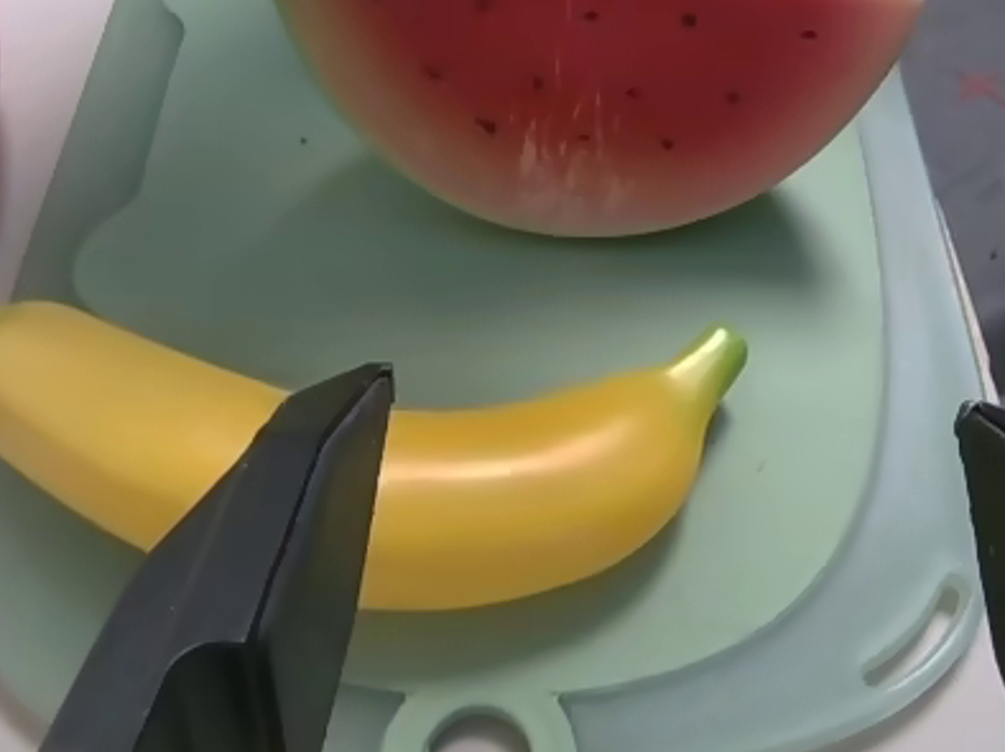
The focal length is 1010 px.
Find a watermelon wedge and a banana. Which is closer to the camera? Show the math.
Watermelon wedge: pixel (567, 95), depth ≈ 20.9 cm
Banana: pixel (508, 500), depth ≈ 17.2 cm
Comparison: 17.2 < 20.9
Closer: banana
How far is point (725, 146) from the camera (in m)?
0.216
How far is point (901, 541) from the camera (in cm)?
19.9
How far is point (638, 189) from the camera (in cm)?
22.2
